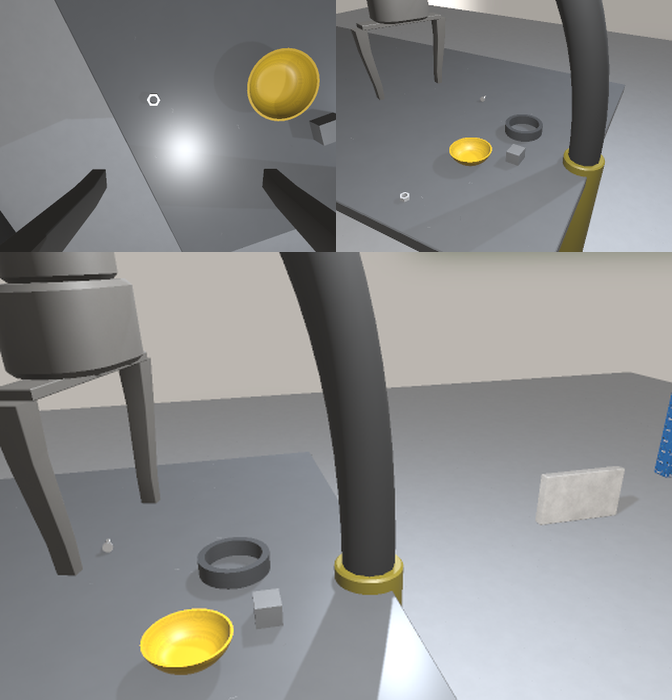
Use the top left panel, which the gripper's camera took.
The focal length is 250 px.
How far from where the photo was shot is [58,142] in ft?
3.950

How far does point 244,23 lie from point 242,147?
17.1 centimetres

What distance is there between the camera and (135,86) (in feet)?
1.143

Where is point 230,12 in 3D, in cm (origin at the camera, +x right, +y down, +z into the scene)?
(8.1, -14.6, 32.0)

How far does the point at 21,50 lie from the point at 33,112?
0.271 meters

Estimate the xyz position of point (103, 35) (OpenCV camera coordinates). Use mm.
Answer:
(-84, -118, 332)

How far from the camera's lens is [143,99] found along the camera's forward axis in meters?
0.353

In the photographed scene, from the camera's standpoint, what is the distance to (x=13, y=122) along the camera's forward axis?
1184 millimetres

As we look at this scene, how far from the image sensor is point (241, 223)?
40.3 cm

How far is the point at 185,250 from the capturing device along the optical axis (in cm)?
41.9

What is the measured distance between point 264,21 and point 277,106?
114mm

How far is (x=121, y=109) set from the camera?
357 mm

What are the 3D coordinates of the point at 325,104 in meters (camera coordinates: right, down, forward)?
(0.225, -0.031, 0.348)

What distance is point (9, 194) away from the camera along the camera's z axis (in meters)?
1.285

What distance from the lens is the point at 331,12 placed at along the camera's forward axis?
12.45 inches
